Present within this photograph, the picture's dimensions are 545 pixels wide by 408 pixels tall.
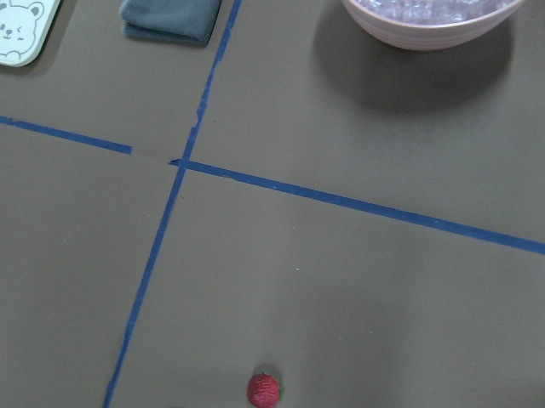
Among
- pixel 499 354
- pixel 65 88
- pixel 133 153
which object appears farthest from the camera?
pixel 65 88

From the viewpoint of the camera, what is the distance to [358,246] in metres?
0.376

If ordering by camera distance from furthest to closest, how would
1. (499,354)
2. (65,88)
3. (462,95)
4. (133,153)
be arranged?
(65,88)
(133,153)
(462,95)
(499,354)

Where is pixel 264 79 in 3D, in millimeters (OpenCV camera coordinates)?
(-10, -136, 435)

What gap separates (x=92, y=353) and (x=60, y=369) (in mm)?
42

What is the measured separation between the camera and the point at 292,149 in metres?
0.411

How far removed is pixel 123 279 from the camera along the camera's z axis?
42.7cm

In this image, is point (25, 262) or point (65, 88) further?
point (65, 88)

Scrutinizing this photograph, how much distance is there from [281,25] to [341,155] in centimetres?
17.1

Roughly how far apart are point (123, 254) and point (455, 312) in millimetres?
338

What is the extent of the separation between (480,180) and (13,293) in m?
0.519

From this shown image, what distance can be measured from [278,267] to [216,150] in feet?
0.475

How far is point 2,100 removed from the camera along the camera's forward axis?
0.522 m

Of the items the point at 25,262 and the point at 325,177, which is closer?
the point at 325,177

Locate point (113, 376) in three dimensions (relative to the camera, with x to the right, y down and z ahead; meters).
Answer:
(-0.166, 0.182, 0.409)

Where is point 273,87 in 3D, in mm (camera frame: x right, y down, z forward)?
(0, -126, 430)

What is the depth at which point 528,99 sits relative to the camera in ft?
1.199

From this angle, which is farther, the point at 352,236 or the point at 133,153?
the point at 133,153

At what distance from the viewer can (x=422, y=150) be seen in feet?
1.245

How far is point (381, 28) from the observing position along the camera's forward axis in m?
0.354

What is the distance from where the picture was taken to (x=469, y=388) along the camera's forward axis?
33.2 centimetres

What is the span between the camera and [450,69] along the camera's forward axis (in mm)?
388

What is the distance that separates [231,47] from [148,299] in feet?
0.972
